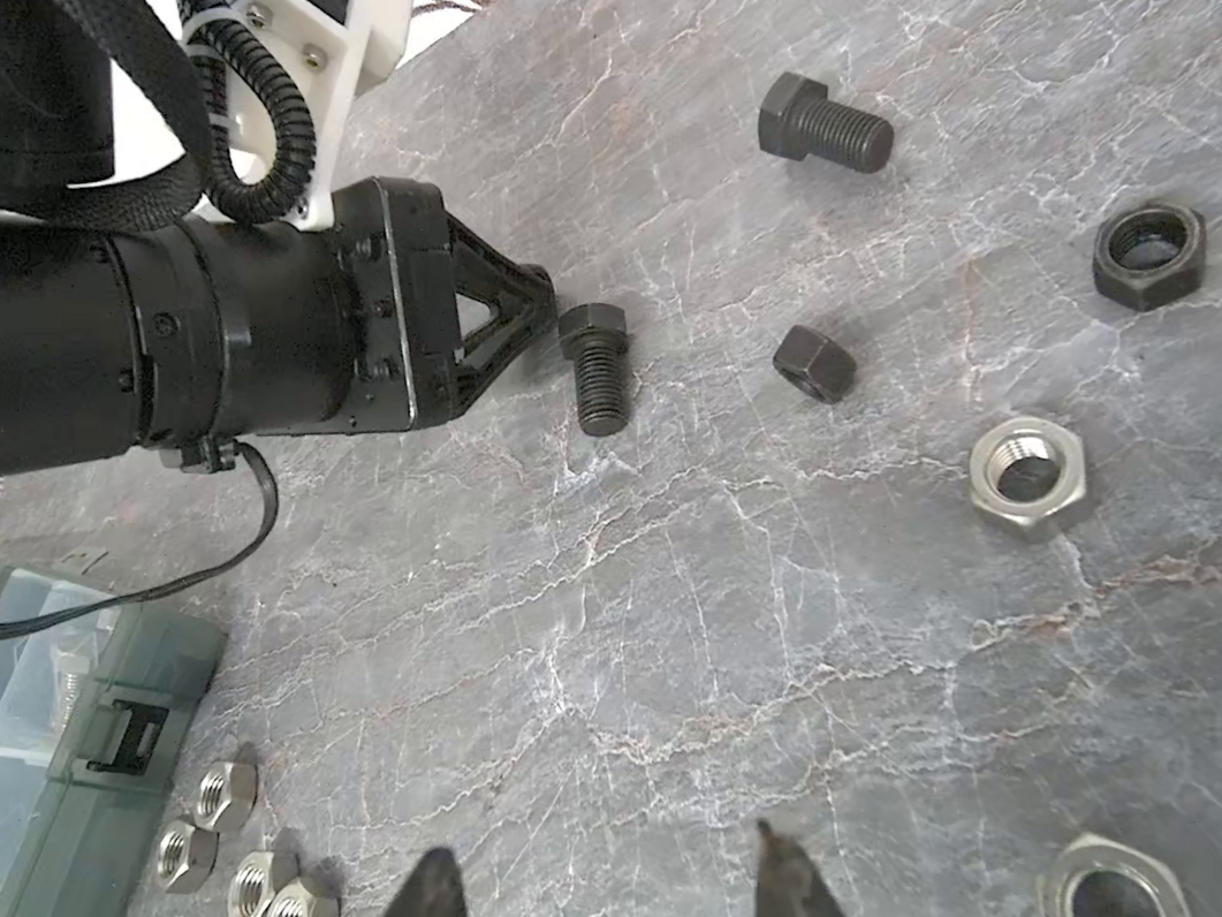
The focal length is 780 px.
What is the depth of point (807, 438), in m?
0.225
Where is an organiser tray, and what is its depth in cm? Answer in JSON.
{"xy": [71, 895], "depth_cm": 31.5}
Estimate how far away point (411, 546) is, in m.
0.313
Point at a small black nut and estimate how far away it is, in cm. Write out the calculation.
Position in the image: (814, 362)
Edges: (783, 340), (851, 391)
Apparent span = sqrt((851 - 783)^2 + (391 - 340)^2) = 85 px
Real span: about 2.3 cm
Depth = focal length * real span / apparent span = 780 * 2.3 / 85 = 21.1 cm
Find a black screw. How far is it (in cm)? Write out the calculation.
Position in the image: (596, 371)
Edges: (586, 303), (616, 432)
Apparent span = sqrt((616 - 586)^2 + (432 - 303)^2) = 132 px
Real span: about 4.4 cm
Depth = focal length * real span / apparent span = 780 * 4.4 / 132 = 26.0 cm
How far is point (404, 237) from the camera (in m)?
0.211
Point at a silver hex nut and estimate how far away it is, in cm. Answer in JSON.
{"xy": [1027, 477], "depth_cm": 18.4}
